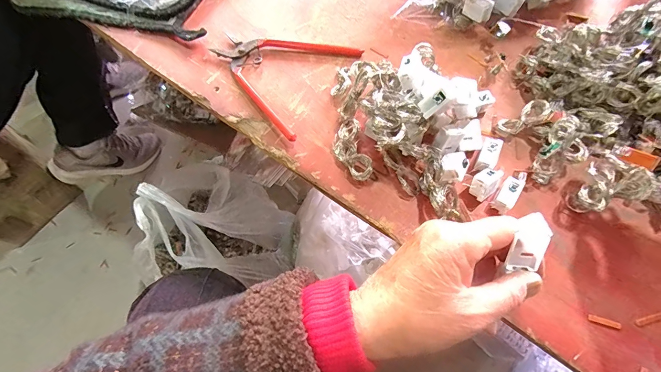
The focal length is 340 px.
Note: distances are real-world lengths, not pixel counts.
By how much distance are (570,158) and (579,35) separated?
0.354 feet

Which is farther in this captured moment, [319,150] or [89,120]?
[89,120]

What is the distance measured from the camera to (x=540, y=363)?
0.621 meters

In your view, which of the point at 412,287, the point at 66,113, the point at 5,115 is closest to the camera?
the point at 412,287

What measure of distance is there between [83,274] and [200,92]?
77.1 cm

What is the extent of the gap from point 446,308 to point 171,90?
0.678 m

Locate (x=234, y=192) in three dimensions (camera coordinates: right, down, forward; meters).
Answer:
(-0.200, 0.014, 0.713)

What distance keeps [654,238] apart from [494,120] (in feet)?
0.503

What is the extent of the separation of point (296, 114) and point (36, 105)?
48.72 inches

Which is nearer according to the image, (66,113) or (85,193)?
(66,113)

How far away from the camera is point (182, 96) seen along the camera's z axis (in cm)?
71.0

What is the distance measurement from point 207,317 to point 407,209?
17.4cm

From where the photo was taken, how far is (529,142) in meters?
0.309

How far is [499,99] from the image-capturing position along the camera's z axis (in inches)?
13.05

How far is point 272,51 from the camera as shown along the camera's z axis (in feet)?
1.208

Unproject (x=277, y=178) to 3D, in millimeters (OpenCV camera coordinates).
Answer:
(-90, -13, 583)

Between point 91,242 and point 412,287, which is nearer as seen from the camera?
point 412,287

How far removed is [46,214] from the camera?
34.97 inches

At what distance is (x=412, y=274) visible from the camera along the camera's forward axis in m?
0.204

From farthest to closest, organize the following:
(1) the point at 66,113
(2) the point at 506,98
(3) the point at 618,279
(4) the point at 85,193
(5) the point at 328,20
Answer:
(4) the point at 85,193 > (1) the point at 66,113 > (5) the point at 328,20 > (2) the point at 506,98 > (3) the point at 618,279

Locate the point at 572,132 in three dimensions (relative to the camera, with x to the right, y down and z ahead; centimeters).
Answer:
(19.0, -4.2, 26.9)

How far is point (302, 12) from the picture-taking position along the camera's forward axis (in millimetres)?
394

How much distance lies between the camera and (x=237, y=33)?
0.381m
